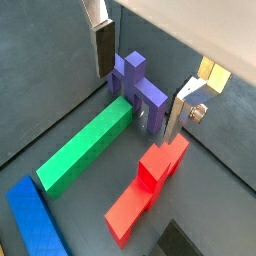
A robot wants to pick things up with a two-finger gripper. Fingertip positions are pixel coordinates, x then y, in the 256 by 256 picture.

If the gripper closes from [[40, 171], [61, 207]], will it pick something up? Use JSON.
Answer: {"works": false, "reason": "off_balance"}

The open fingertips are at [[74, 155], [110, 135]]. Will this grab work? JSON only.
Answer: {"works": false, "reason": "too_narrow"}

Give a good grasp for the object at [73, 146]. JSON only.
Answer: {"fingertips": [[79, 130], [106, 162]]}

